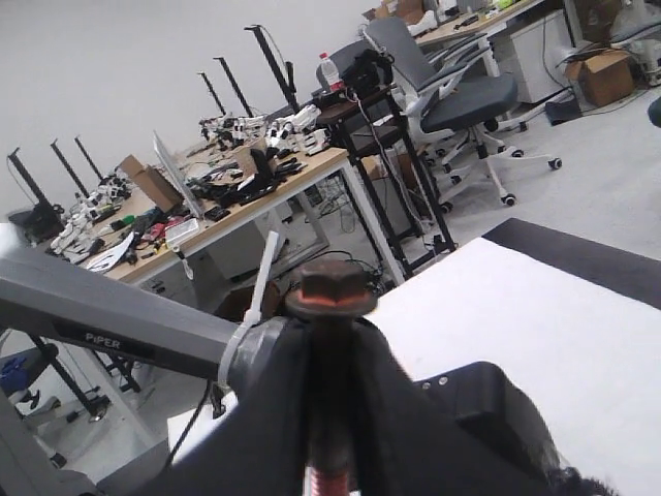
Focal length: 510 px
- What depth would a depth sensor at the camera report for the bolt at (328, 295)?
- 0.10 m
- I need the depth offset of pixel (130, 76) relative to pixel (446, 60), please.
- 1.36 m
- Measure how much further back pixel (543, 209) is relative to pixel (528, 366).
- 1.79 m
